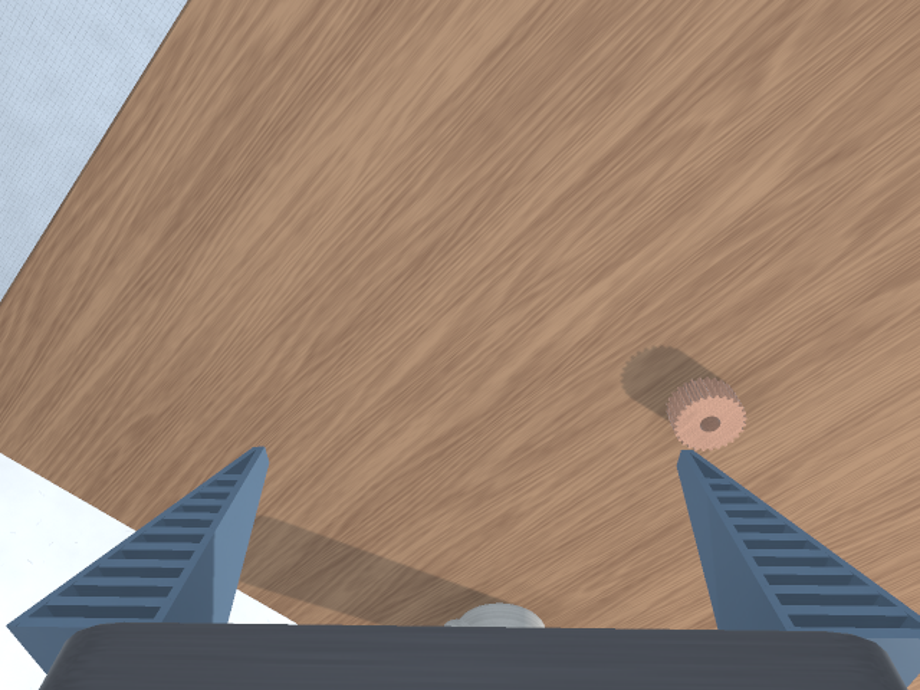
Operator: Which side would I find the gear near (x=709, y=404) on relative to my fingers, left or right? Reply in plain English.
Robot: I'd say right.
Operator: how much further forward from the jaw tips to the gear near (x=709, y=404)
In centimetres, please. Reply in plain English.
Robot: 16.3 cm along the approach axis.
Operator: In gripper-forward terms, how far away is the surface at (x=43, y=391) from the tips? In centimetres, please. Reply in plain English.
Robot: About 19.2 cm, forward only.
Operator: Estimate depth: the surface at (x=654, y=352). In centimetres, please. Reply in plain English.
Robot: The depth is 35.7 cm.
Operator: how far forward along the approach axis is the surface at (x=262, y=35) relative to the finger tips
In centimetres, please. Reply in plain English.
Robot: Roughly 20.6 cm.
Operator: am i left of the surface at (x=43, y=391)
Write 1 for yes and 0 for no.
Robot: 0
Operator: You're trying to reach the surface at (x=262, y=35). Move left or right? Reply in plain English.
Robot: Left, that's it.
